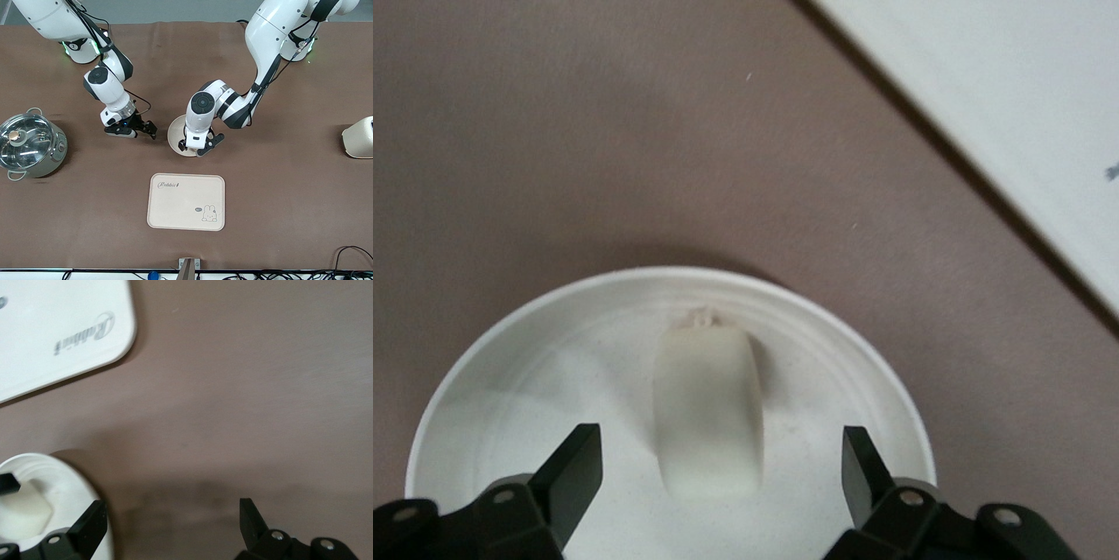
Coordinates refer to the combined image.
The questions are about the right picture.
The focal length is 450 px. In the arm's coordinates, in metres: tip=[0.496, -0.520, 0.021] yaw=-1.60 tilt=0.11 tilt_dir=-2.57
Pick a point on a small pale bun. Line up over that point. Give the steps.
Small pale bun: pixel (706, 410)
Spot straight below the gripper: (721, 453)
Gap right in the picture ≈ -0.004 m
Gap up in the picture ≈ 0.016 m
Picture right, in the arm's axes = (cos(yaw), sin(yaw)) = (cos(-1.60), sin(-1.60)) = (-0.029, -1.000)
Picture up, in the arm's axes = (-sin(yaw), cos(yaw)) = (1.000, -0.029)
Move = gap right · picture right + gap up · picture up = -0.004 · (-0.029, -1.000) + 0.016 · (1.000, -0.029) = (0.016, 0.004) m
Goal = tip + move = (0.496, -0.520) + (0.016, 0.004) = (0.512, -0.516) m
Length of the move = √(0.016² + 0.004²) = 0.016 m
Lined up before moving (within 0.02 m)? 0.016 < 0.02, so yes
